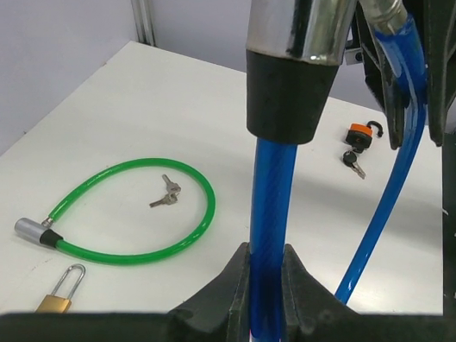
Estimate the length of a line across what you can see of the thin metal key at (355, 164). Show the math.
Physical size ≈ 5.1 cm
Endpoints: (344, 153), (365, 174)
Size in pixels = √((365 − 344)² + (174 − 153)²) = 30 px
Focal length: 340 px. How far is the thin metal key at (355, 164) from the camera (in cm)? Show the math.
Depth = focal length × physical size / size in pixels = 340 × 5.1 / 30 = 57.8 cm
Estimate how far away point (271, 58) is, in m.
0.080
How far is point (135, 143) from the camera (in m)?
0.565
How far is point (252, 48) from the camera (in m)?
0.083
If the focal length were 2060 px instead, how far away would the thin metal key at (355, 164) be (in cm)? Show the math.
Depth = focal length × physical size / size in pixels = 2060 × 5.1 / 30 = 350.2 cm
